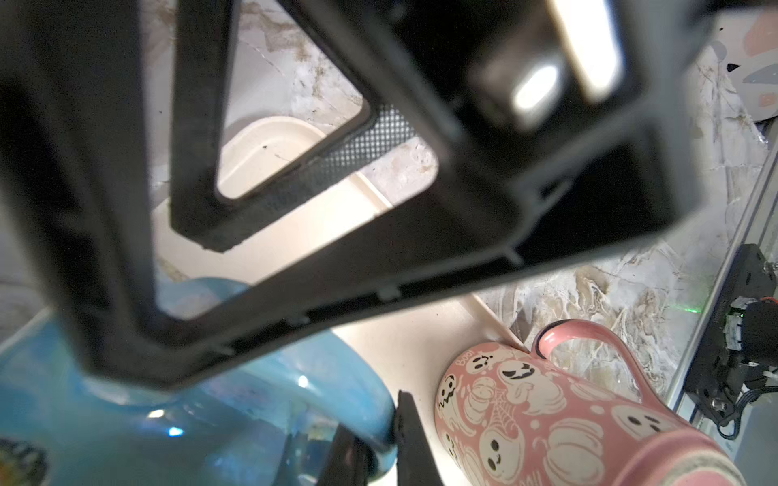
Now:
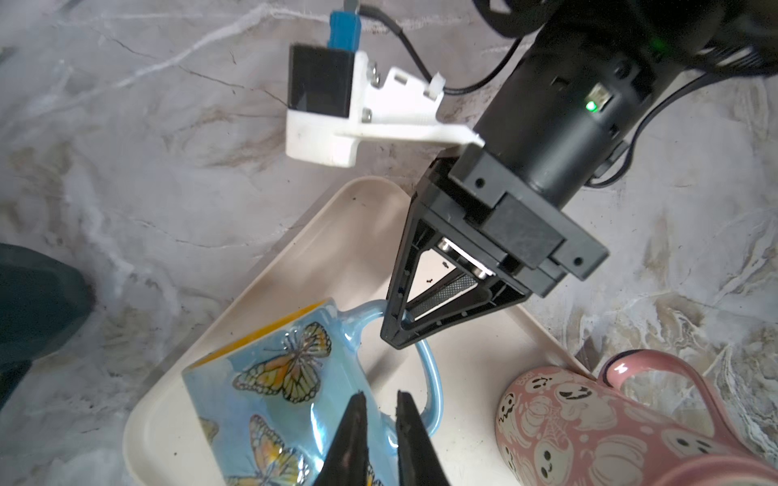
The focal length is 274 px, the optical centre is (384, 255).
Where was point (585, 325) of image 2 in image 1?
[518, 297]
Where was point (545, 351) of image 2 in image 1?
[483, 327]
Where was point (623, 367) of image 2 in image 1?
[551, 337]
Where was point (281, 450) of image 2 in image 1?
out of view
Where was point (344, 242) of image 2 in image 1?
hidden
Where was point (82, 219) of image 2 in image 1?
out of view
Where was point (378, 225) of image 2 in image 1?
hidden
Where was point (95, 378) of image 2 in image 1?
out of view
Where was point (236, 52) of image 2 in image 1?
out of view
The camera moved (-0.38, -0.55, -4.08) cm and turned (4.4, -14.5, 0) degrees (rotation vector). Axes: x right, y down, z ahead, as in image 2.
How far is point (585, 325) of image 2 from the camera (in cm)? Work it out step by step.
Match in image 1: (518, 297)
Lens distortion: small
Without the rotation = (518, 297) rotated by (-4.4, 14.5, 0) degrees = (622, 329)
Disparity in x = 622 − 585 = 37 px
Pixels from centre = 622 − 384 = 238 px
Depth = (focal length × move right − pixels from centre × move ahead) ÷ disparity = (274 × (-0.38) − 238 × (-4.08)) ÷ 37 = (-104.12 − (-971.04)) ÷ 37 = 866.92 ÷ 37 = 23.4 cm
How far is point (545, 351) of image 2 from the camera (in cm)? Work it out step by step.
Match in image 1: (483, 327)
Lens distortion: small
Without the rotation = (483, 327) rotated by (-4.4, 14.5, 0) degrees = (575, 362)
Disparity in x = 575 − 545 = 30 px
Pixels from centre = 575 − 384 = 191 px
Depth = (focal length × move right − pixels from centre × move ahead) ÷ disparity = (274 × (-0.38) − 191 × (-4.08)) ÷ 30 = (-104.12 − (-779.28)) ÷ 30 = 675.16 ÷ 30 = 22.5 cm
